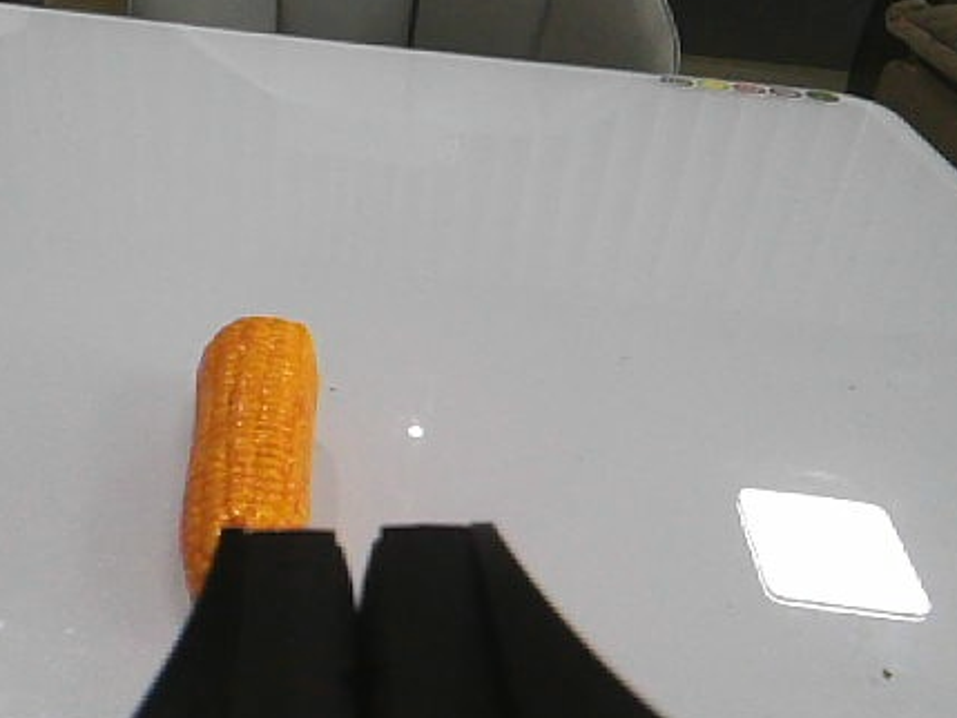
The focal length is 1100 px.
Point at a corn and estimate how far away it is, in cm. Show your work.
Location: (250, 444)
Opposite edges: (191, 452), (313, 463)
Span in the image = sqrt((313 - 191)**2 + (463 - 452)**2) = 122 px
Physical span ~ 3.9 cm
Distance = focal length * physical span / span in the image = 1100 * 3.9 / 122 = 35.2 cm
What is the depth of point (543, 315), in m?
0.513
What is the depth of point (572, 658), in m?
0.090
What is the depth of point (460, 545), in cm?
11.3
